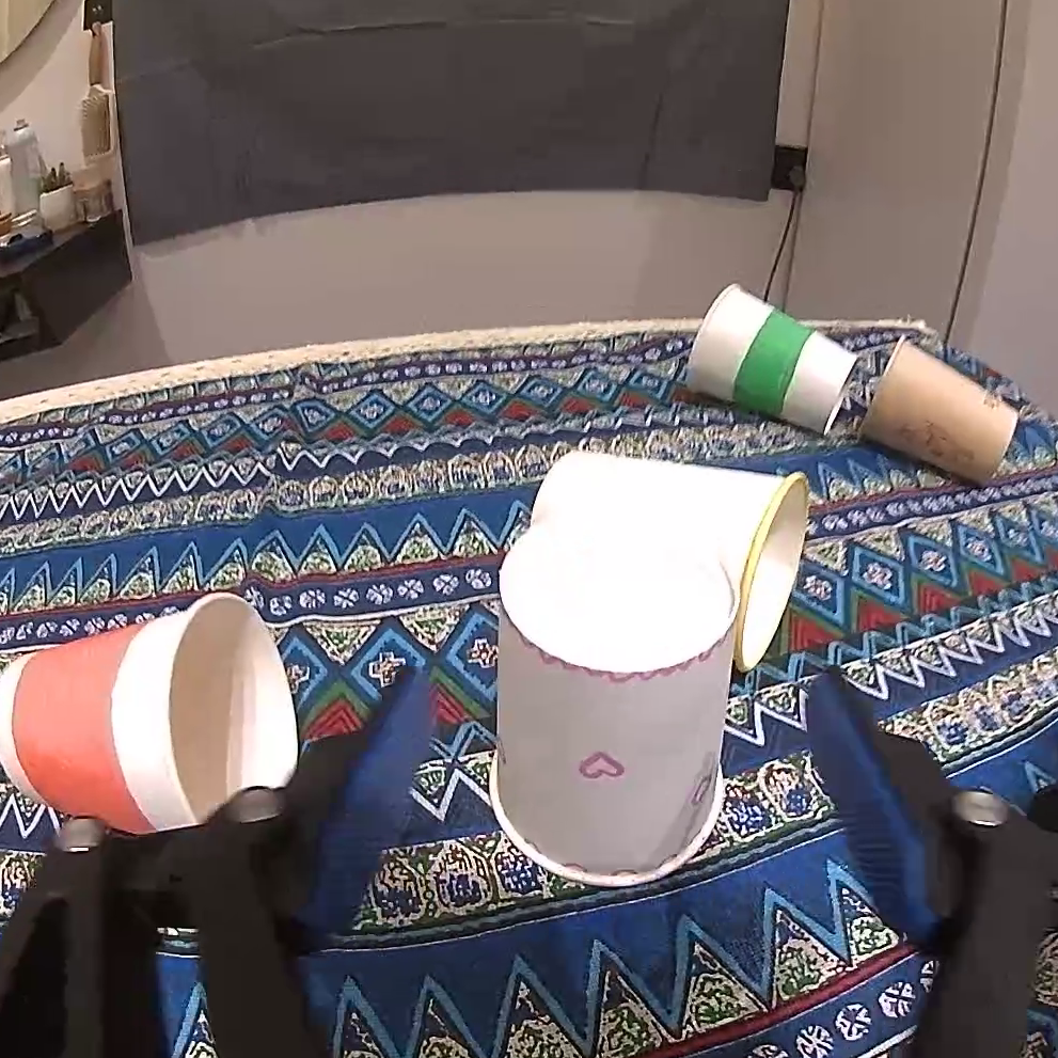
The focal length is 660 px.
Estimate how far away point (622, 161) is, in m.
1.015
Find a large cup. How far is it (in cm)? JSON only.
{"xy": [738, 518], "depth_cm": 20.6}
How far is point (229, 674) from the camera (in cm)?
18.0
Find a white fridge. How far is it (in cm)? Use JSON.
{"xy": [993, 142], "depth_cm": 65.8}
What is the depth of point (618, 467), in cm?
24.3
